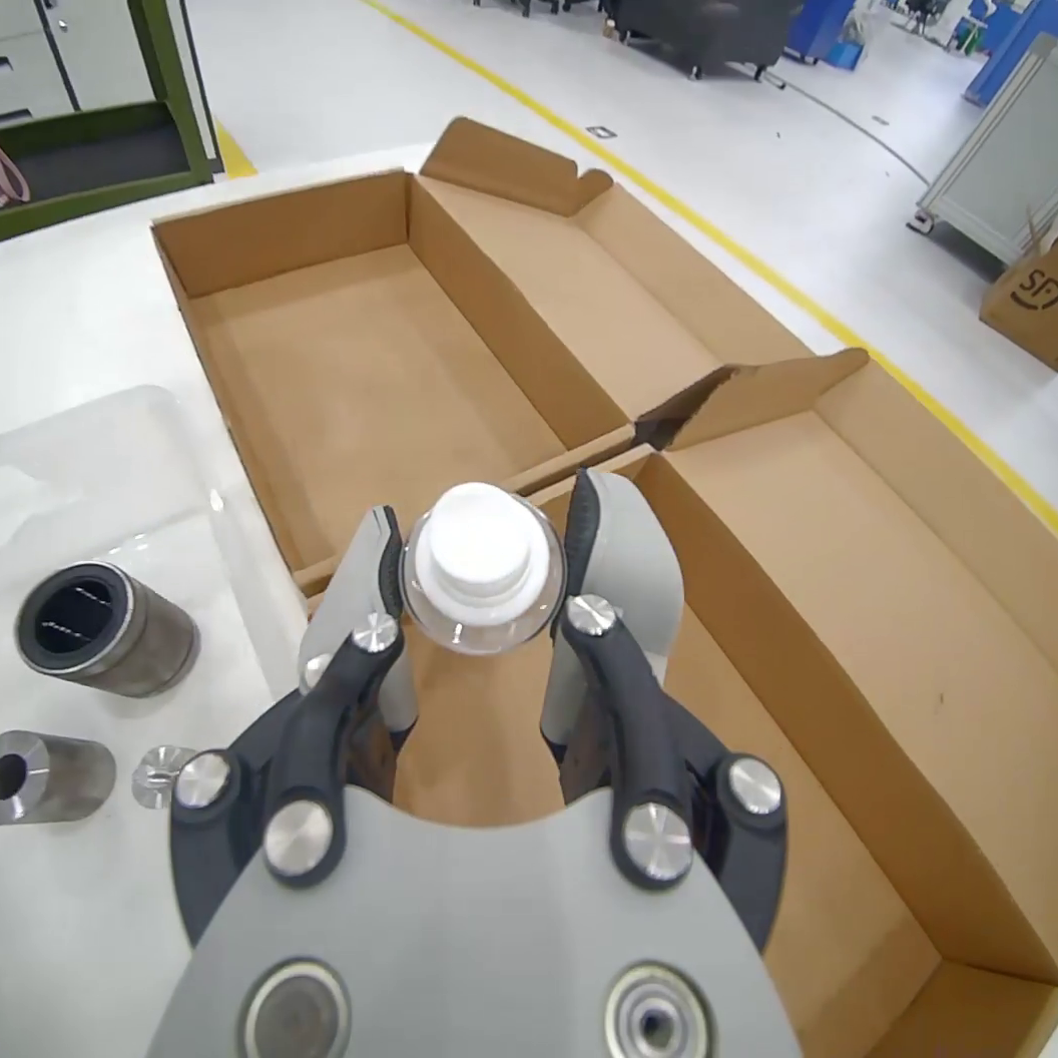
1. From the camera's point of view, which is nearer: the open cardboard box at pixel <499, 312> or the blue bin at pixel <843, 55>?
That's the open cardboard box.
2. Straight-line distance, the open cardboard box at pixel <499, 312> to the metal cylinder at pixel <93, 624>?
Roughly 12.5 in.
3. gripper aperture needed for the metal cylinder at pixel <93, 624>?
It measures about 2.1 in.
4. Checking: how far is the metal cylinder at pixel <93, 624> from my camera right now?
Maybe 8.9 in.
